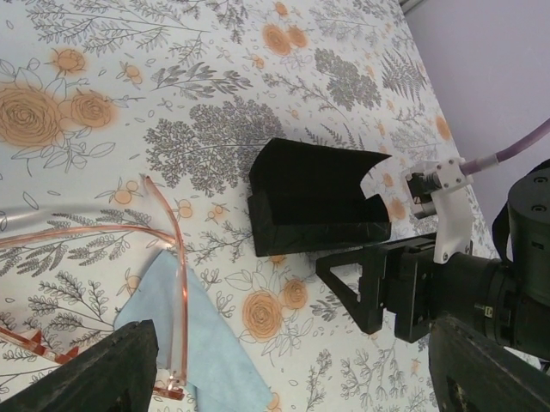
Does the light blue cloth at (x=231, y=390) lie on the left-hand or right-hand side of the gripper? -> Left
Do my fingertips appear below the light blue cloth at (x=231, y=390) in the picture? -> No
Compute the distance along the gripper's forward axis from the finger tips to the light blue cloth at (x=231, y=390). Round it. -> Around 12 cm
